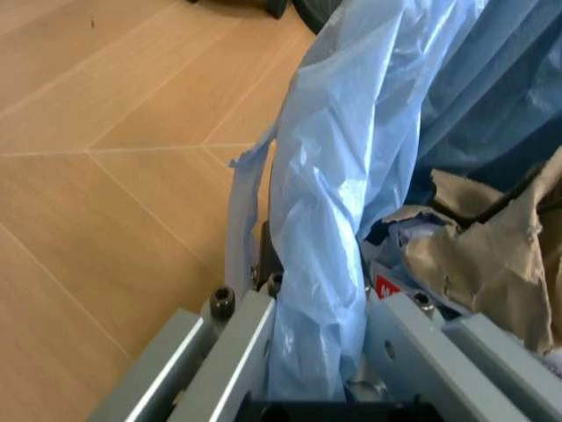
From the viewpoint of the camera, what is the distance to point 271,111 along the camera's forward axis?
2.064 ft

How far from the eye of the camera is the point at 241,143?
0.570m
